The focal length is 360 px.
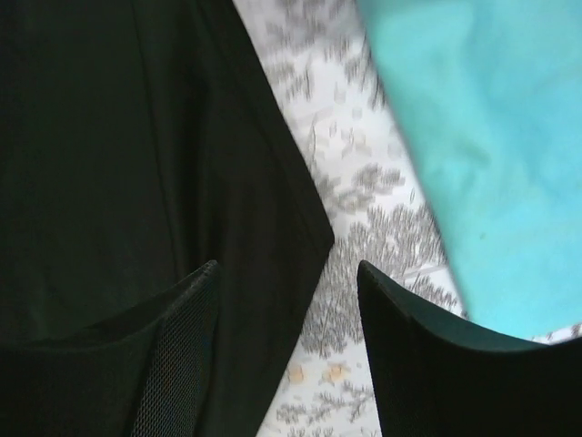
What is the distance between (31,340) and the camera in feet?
0.86

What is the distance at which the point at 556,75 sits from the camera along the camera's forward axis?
0.20 meters

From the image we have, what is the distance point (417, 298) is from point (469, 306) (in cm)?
16.0

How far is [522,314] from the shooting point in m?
0.23

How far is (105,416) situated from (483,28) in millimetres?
234

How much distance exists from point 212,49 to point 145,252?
0.14m

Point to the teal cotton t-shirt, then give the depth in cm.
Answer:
[472, 136], 20.0 cm

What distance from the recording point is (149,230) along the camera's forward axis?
0.24 metres

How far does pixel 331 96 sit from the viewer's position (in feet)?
0.73

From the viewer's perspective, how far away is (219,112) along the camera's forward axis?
22.8cm

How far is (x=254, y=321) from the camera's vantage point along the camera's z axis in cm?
25.2

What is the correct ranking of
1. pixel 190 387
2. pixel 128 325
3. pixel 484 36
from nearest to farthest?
pixel 128 325 → pixel 190 387 → pixel 484 36

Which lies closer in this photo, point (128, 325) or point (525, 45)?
point (128, 325)

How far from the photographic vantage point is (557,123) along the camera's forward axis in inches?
8.01

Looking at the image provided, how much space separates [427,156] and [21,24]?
0.876 ft

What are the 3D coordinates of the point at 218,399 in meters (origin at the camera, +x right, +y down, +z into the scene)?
(-0.053, 0.130, 0.261)

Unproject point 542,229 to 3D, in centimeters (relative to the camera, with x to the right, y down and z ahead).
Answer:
(15.2, 0.4, 21.4)

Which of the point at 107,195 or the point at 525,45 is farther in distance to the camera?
the point at 107,195
